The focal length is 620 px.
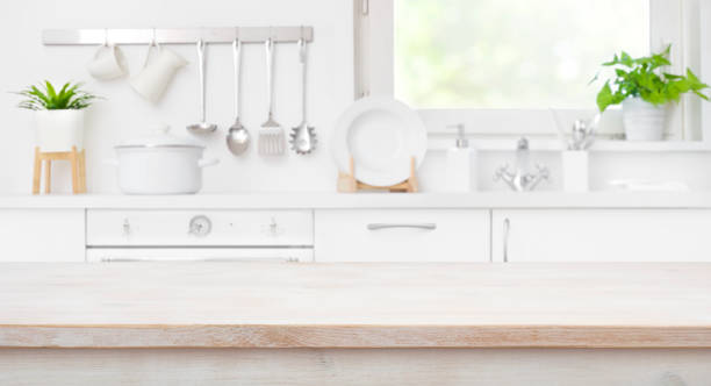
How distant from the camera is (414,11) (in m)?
2.47

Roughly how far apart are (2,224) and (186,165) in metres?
0.58

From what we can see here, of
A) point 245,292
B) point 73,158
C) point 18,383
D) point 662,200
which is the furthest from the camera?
point 73,158

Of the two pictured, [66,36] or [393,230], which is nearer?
[393,230]

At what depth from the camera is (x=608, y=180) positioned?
240cm

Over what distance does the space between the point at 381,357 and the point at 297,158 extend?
1.96 metres

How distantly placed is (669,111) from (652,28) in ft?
1.09

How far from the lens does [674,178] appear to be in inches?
94.4

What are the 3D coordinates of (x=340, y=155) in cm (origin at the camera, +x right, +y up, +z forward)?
(-5, 13, 213)

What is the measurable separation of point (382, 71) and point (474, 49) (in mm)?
390

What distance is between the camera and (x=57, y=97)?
2.26 m

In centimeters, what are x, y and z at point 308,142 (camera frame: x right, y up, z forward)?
(-18, 19, 237)

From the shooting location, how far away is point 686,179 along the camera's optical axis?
2398 mm

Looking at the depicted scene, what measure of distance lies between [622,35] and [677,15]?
0.21 metres

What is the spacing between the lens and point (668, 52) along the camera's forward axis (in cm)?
241

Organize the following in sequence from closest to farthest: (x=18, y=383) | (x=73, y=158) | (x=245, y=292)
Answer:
(x=18, y=383)
(x=245, y=292)
(x=73, y=158)

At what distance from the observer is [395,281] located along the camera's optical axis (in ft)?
2.19

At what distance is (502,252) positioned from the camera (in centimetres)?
181

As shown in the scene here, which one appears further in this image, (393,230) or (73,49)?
(73,49)

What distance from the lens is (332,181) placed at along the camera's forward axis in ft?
7.86

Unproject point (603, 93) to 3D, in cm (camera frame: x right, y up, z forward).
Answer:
(94, 37, 234)

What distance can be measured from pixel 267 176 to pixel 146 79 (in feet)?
1.89

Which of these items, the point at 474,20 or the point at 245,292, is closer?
the point at 245,292
